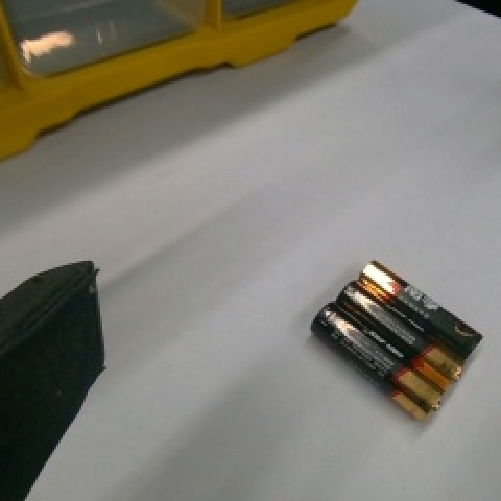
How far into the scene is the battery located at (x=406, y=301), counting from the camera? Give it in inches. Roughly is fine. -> Around 7 inches.
